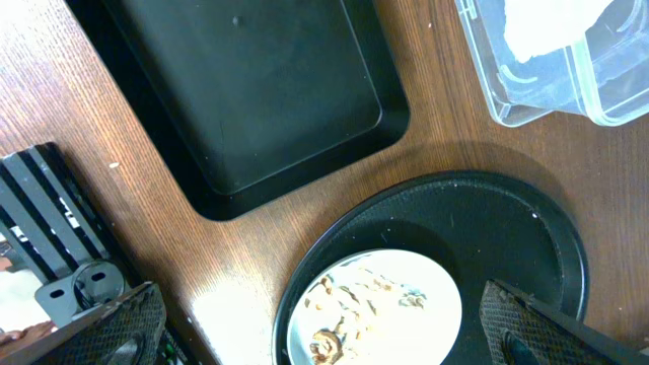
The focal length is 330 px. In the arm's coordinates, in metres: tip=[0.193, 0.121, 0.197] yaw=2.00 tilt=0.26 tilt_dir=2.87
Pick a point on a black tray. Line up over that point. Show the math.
Black tray: pixel (258, 79)
Going straight down, the gripper lands at: (284, 161)
Offset right in the image ≈ -0.021 m
Offset up in the image ≈ 0.070 m
Image right, in the arm's axes = (cos(yaw), sin(yaw)) = (cos(2.00), sin(2.00)) = (-0.416, 0.909)
Image up, in the arm's axes = (-sin(yaw), cos(yaw)) = (-0.909, -0.416)
Move = offset right · image right + offset up · image up = -0.021 · (-0.416, 0.909) + 0.070 · (-0.909, -0.416) = (-0.055, -0.048) m
New position = tip + move = (0.193, 0.121) + (-0.055, -0.048) = (0.138, 0.073) m
Distance to move = √((-0.055)² + (-0.048)²) = 0.073 m
Lined up before moving (within 0.02 m)? 0.073 ≥ 0.02, so no
